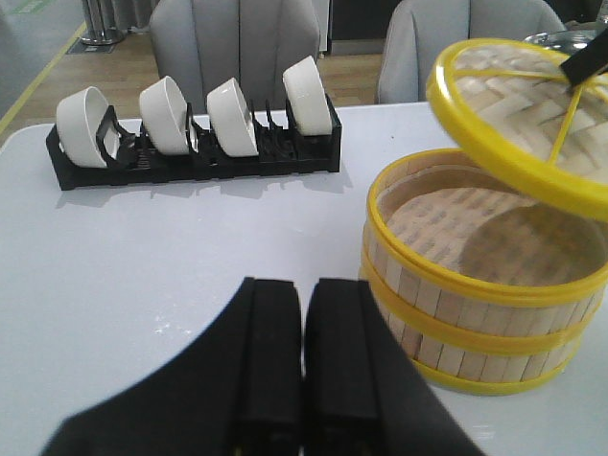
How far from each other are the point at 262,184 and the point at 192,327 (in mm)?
267

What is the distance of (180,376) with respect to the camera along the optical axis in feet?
0.25

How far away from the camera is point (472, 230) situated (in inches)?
17.94

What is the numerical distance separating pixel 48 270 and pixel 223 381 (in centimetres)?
53.8

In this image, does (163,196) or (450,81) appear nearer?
(450,81)

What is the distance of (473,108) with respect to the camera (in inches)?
13.16

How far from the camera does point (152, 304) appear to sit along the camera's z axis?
1.636ft

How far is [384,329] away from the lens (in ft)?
0.31

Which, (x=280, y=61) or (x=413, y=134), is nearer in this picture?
(x=413, y=134)

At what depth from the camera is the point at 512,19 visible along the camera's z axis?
1.01 metres

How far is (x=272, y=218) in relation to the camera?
61.8 cm

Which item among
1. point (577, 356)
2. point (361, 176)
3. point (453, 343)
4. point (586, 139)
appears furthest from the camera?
point (361, 176)

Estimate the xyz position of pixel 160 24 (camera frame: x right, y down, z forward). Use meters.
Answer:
(-0.395, -0.561, 1.282)

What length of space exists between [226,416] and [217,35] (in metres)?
1.46

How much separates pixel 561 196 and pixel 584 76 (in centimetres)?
12.4

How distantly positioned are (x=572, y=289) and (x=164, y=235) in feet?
1.45

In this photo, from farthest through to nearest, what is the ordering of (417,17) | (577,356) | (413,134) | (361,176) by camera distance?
(417,17)
(413,134)
(361,176)
(577,356)

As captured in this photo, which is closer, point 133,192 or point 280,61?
point 133,192

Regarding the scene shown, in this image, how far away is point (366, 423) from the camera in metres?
0.07

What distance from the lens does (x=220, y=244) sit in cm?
57.6

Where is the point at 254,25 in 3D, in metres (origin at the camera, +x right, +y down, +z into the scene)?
(-0.145, -0.594, 1.360)

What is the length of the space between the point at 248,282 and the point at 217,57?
56.03 inches

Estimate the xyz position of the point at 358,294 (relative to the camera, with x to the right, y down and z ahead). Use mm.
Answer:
(12, 15, 108)
